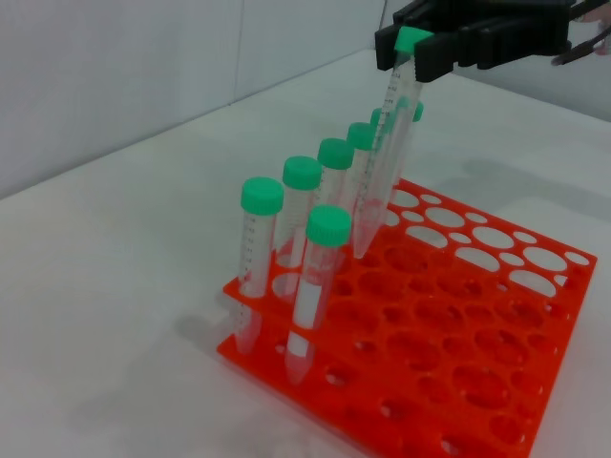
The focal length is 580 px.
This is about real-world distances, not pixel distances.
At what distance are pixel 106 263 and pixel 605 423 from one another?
0.327 meters

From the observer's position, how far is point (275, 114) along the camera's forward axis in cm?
65.4

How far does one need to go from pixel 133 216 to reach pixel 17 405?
183 millimetres

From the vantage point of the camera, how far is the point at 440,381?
277 millimetres

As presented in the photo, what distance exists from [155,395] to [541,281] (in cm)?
28.1

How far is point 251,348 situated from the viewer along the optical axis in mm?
333

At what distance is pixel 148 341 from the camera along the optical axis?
1.122 ft

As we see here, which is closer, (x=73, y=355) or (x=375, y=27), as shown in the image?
(x=73, y=355)

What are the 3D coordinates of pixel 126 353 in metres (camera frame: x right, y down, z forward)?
(-0.098, 0.069, 0.332)

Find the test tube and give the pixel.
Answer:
(381, 162)

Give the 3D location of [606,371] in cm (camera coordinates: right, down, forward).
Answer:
(20.1, 9.2, 38.4)

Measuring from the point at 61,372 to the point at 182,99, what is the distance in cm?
33.8

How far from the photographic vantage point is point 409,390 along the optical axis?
267 mm

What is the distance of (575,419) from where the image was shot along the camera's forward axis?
34.5cm

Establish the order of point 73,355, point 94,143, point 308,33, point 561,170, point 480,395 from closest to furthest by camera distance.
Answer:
1. point 480,395
2. point 73,355
3. point 94,143
4. point 561,170
5. point 308,33

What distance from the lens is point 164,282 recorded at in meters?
0.388

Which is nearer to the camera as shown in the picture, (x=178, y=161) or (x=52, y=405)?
(x=52, y=405)

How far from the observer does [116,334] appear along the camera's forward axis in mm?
343
